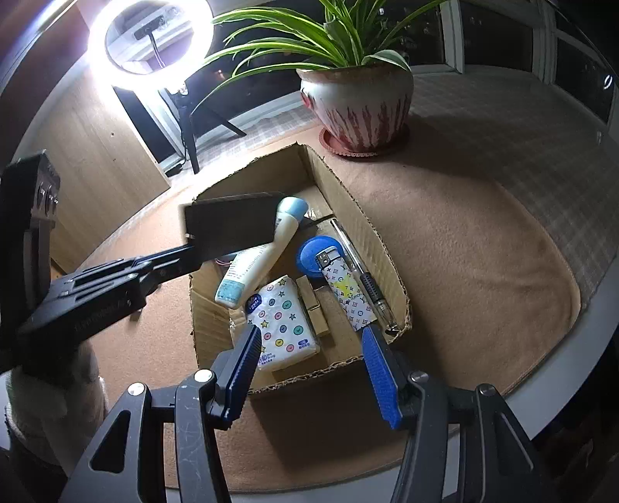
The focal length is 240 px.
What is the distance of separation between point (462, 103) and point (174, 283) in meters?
0.68

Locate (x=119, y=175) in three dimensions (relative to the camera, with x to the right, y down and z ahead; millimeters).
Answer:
(-461, -225, 407)

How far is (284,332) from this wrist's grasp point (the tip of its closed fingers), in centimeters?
7.0

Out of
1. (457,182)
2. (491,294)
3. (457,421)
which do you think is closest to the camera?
(457,421)

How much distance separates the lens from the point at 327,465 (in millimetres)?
159

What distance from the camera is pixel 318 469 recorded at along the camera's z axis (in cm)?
15.8

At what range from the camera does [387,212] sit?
0.886ft

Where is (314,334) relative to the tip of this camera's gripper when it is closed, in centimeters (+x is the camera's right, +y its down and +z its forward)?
(0.3, 1.9, 7.1)

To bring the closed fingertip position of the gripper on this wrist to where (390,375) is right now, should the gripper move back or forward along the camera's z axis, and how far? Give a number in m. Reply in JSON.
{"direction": "back", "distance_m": 0.052}

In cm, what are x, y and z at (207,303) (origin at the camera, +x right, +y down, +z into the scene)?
(-10.5, 3.6, 22.7)

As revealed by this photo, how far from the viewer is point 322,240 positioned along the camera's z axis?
24.8 centimetres

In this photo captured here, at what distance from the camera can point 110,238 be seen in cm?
48.8

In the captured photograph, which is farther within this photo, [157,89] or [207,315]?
[157,89]

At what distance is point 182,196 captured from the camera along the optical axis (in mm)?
429

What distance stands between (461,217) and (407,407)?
253mm

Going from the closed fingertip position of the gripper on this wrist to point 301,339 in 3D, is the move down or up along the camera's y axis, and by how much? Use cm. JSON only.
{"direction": "down", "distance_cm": 2.1}

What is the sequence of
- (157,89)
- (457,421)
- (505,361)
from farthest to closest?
(157,89) > (505,361) > (457,421)

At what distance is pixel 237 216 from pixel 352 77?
8.27 inches

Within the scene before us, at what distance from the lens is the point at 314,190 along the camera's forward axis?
0.31 metres

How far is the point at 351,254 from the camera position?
0.799ft

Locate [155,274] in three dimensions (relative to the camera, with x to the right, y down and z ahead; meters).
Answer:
(-0.101, 0.004, 0.133)

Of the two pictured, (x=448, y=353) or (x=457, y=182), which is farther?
(x=457, y=182)

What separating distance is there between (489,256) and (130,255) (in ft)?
1.97

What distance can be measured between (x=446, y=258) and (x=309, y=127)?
0.37 m

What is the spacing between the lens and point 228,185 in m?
0.30

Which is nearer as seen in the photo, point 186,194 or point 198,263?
point 198,263

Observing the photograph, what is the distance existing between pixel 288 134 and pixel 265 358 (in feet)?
1.39
